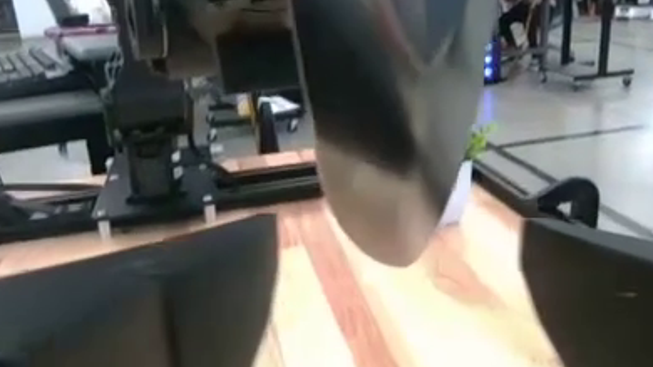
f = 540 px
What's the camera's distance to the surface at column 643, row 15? 493.1 centimetres
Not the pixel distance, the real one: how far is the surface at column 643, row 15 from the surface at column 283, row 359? 574.1 centimetres
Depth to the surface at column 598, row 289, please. 8.4 centimetres
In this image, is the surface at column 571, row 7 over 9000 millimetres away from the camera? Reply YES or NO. NO
